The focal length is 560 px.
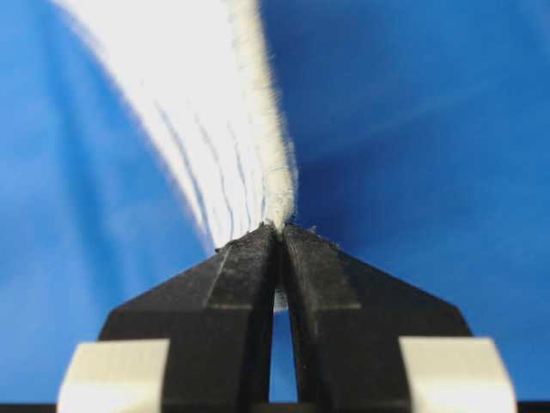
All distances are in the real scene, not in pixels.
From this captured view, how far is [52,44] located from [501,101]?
0.944ft

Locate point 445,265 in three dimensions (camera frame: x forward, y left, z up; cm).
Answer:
(29.5, -9.2, -2.7)

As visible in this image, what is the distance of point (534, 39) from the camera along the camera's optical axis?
12.42 inches

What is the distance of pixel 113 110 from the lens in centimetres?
35.2

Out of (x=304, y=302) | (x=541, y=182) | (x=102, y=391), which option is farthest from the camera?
(x=541, y=182)

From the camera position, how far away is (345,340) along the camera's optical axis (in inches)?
3.17

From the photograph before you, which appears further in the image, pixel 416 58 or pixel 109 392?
pixel 416 58

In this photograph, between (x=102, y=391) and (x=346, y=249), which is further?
(x=346, y=249)

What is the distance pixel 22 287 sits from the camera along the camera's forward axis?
0.335 m

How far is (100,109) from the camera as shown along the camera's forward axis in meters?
0.355

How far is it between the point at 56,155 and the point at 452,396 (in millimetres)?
326

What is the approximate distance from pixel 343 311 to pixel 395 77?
26.5 cm

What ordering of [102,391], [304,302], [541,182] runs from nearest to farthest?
[102,391]
[304,302]
[541,182]

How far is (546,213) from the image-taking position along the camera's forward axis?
0.955ft

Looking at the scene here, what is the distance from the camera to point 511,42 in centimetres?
31.8

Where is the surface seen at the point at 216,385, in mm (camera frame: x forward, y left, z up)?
(77, 8, -24)

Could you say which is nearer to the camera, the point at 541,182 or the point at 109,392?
the point at 109,392

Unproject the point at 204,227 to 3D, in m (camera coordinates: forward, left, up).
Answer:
(0.320, 0.039, -0.007)

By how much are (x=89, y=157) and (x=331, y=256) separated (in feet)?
0.872

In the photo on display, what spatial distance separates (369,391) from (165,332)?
1.17 inches

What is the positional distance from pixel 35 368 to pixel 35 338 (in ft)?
0.056

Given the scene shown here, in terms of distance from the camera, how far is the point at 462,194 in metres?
0.302

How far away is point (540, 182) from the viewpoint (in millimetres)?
296
